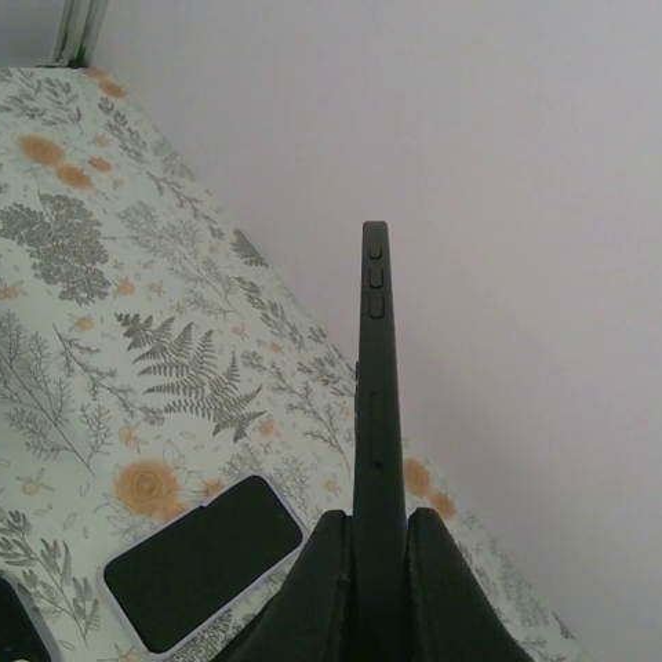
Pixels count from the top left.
1. Set the gripper width for the phone at (184, 573): how wide is it in mm?
71
2. Please tell me the depth of the phone at (184, 573) as seen from the camera. Give it in mm.
413
3. What length does the phone at (184, 573) have in mm?
145
